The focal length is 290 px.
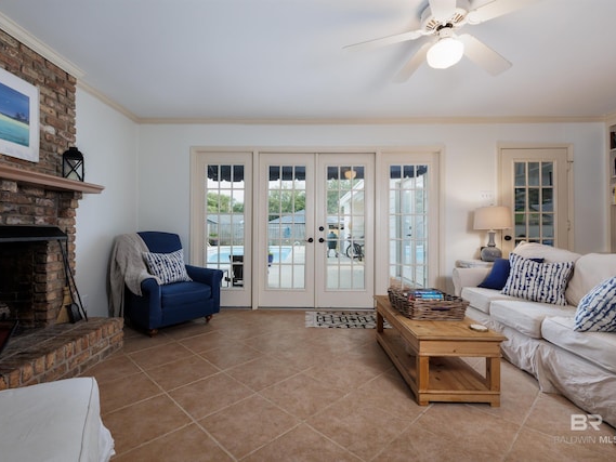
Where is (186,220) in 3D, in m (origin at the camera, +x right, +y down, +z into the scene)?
(-1.57, -0.14, 3.65)

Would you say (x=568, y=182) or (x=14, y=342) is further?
(x=568, y=182)

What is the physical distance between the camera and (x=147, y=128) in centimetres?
362

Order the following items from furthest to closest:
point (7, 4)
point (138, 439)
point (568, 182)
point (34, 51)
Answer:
point (568, 182) > point (34, 51) > point (7, 4) > point (138, 439)

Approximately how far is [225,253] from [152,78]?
6.82 ft

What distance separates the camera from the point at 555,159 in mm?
3726

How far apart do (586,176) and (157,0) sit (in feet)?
15.9

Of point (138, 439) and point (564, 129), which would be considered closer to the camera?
point (138, 439)

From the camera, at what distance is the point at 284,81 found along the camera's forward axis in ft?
8.93

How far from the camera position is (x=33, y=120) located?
211cm

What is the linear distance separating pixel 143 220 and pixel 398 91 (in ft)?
11.0

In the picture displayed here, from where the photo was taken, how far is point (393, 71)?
8.48 ft

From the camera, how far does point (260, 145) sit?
367cm

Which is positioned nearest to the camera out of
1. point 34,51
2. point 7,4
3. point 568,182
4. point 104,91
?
point 7,4

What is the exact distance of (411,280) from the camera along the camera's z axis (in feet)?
12.3

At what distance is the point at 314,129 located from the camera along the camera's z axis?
3.69m

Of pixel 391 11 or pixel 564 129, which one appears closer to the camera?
pixel 391 11

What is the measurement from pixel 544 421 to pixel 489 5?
2.25 meters

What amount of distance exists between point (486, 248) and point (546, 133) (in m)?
1.69

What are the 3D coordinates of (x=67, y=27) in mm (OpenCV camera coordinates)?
(-1690, -1429, 1951)

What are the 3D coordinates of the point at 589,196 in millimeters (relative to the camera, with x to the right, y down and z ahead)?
(3461, -430, 3706)

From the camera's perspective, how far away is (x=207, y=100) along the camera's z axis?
3.09m

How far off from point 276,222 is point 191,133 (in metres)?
1.58
